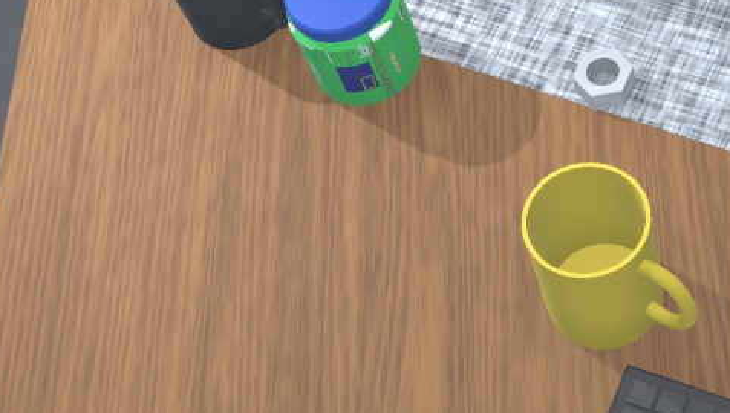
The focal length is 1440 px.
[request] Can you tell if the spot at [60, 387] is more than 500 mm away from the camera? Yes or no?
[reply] yes
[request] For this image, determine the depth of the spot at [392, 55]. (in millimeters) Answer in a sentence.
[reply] The estimated depth of the spot at [392, 55] from the camera is 1043 mm.
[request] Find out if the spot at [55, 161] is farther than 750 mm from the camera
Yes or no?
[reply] yes
